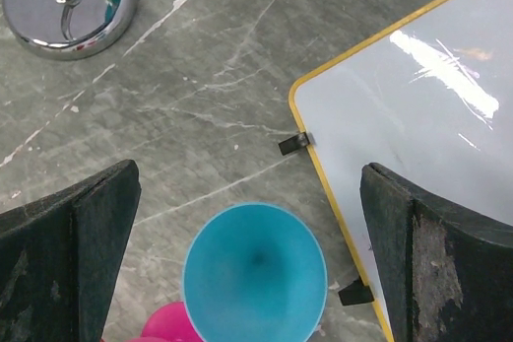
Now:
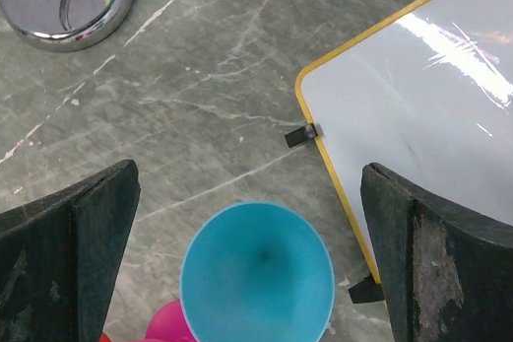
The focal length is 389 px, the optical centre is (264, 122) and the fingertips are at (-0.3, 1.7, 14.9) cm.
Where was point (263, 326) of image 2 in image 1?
[258, 324]
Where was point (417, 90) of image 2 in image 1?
[404, 101]
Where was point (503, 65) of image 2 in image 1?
[483, 80]
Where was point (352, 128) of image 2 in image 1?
[343, 137]
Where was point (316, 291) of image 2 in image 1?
[309, 291]
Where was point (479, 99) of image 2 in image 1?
[460, 110]
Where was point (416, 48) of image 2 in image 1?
[404, 63]
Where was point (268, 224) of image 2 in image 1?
[263, 227]
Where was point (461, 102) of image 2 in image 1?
[444, 113]
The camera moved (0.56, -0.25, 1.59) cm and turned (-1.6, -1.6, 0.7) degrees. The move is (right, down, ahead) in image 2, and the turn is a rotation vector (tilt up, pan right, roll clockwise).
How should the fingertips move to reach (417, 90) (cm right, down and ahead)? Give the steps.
In image 1: (404, 101)
Lens distortion: small
Without the rotation = (404, 101) rotated by (1.6, 1.6, -0.7) degrees = (416, 88)
Parallax in y = 88 - 90 = -2 px, too small to triangulate
Depth by eye ~ 30.2 cm
Right of the camera = (x - centre x) * depth / focal length = (417 - 264) * 30.2 / 389 = 11.9 cm
Down from the camera = (y - centre y) * depth / focal length = (90 - 122) * 30.2 / 389 = -2.5 cm
From the fingertips = (right, down, depth) - fingertips = (11.9, -2.5, 30.2) - (-0.3, 1.7, 14.9) = (12.2, -4.2, 15.3) cm
If I closed now, would that point be between the fingertips? no
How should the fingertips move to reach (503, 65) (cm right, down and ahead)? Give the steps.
In image 1: (483, 80)
Lens distortion: small
Without the rotation = (483, 80) rotated by (1.6, 1.6, -0.7) degrees = (498, 65)
Parallax in x = 498 - 503 = -5 px, too small to triangulate
Depth by eye ~ 27.0 cm
Right of the camera ~ 16.8 cm
Down from the camera ~ -4.0 cm
From the fingertips = (right, down, depth) - fingertips = (16.8, -4.0, 27.0) - (-0.3, 1.7, 14.9) = (17.1, -5.7, 12.1) cm
If I closed now, would that point be between the fingertips? no
